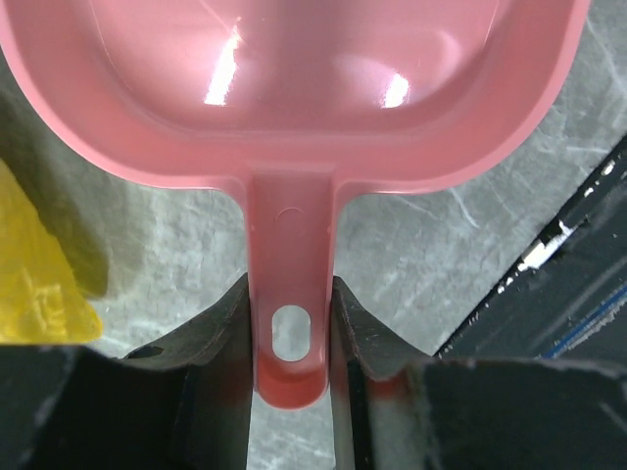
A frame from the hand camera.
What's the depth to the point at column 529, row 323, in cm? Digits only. 21.4
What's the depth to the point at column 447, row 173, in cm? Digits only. 10.4
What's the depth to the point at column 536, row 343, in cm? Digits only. 22.4
